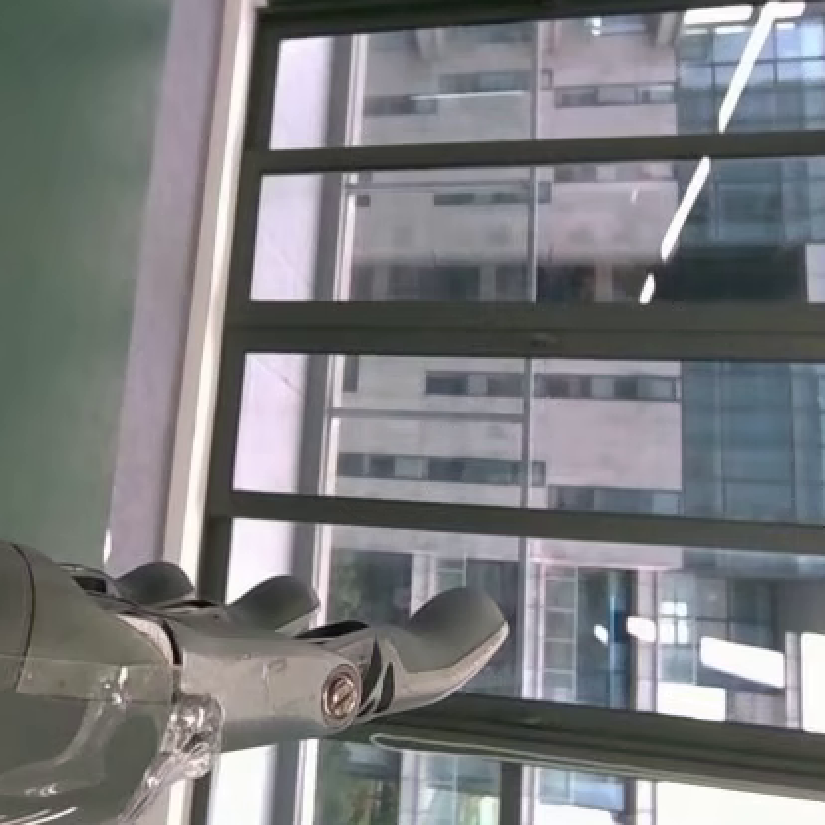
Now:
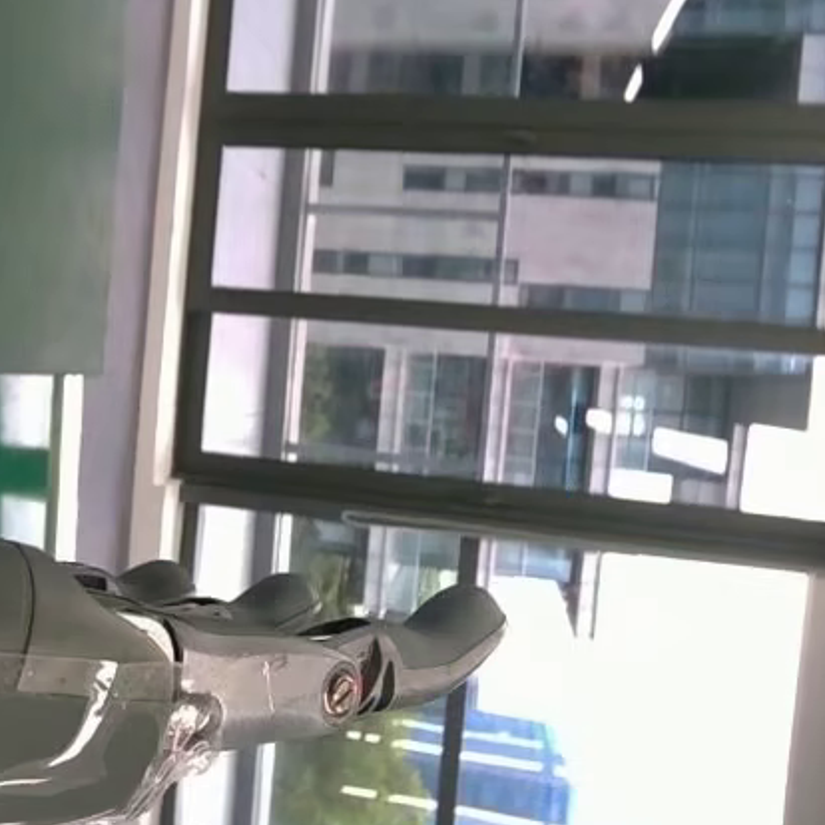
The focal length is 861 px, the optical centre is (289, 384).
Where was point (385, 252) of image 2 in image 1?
[411, 455]
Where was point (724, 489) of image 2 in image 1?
[783, 704]
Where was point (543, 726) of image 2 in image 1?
out of view
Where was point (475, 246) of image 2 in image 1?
[500, 448]
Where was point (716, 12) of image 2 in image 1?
[719, 225]
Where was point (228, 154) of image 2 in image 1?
[251, 360]
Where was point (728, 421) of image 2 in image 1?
[779, 629]
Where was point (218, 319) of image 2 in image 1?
[239, 525]
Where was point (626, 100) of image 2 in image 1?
[640, 303]
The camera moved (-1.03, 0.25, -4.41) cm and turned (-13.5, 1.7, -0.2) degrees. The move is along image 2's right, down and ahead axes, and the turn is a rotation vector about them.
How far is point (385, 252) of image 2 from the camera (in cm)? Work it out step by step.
In image 1: (411, 455)
Lens distortion: small
Without the rotation = (411, 455) rotated by (13.5, -1.7, 0.2) degrees = (386, 251)
Shift in x = 386 - 385 = 1 px, too small to triangulate
Depth by eye ≈ 270.9 cm
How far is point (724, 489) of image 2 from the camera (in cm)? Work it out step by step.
In image 1: (783, 704)
Lens distortion: small
Without the rotation = (783, 704) rotated by (13.5, -1.7, 0.2) degrees = (723, 486)
Shift in y = 486 - 489 = -3 px, too small to triangulate
Depth by eye ≈ 247.3 cm
